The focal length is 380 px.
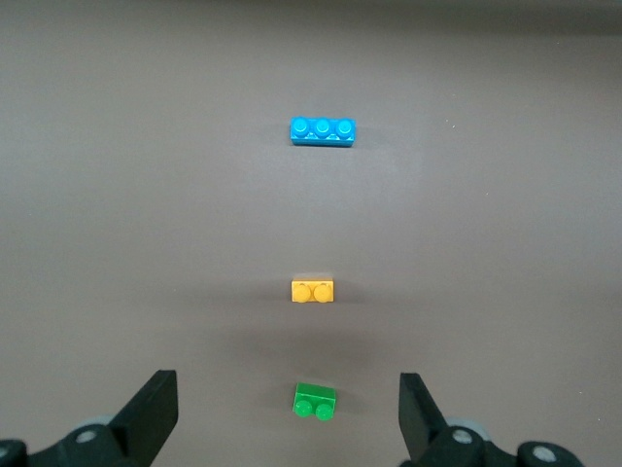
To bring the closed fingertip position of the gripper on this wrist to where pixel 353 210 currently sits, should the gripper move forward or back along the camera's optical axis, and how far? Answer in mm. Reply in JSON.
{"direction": "forward", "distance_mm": 430}

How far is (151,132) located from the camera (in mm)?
588

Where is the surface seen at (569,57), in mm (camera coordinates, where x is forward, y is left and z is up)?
(579, -396, 279)

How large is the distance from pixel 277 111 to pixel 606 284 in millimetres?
594

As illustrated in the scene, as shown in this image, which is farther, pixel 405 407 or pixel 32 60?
pixel 32 60

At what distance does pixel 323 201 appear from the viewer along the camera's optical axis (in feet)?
1.948

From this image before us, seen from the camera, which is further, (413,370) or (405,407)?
(413,370)

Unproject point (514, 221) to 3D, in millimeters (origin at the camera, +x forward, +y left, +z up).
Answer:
(594, -318, 26)

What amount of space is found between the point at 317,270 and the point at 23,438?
55.8 cm

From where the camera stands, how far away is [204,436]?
2.025 ft

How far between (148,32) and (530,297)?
0.732 metres

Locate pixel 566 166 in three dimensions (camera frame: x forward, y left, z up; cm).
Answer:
(58.9, -39.8, 11.2)

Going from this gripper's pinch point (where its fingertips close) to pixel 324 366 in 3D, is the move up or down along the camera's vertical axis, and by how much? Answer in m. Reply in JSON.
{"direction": "down", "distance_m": 0.146}

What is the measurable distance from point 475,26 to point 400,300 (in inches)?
17.34

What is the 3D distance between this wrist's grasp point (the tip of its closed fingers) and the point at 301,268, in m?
0.436

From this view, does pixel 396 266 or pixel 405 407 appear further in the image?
pixel 396 266

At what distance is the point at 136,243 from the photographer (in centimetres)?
59.9

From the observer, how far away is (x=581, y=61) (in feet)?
1.901

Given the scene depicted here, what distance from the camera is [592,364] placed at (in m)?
0.607

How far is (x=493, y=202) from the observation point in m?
0.592

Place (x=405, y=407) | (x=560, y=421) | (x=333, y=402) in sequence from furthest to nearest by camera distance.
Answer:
(x=560, y=421) → (x=333, y=402) → (x=405, y=407)

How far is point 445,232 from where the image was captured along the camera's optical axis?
1.953ft

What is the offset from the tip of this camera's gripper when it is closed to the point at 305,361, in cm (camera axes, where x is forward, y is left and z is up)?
(44.4, 0.3, -13.8)

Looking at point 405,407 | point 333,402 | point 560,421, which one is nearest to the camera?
point 405,407

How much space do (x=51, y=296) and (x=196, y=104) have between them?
0.388 m

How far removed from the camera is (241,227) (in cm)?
59.7

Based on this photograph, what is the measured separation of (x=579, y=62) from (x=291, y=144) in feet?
1.527
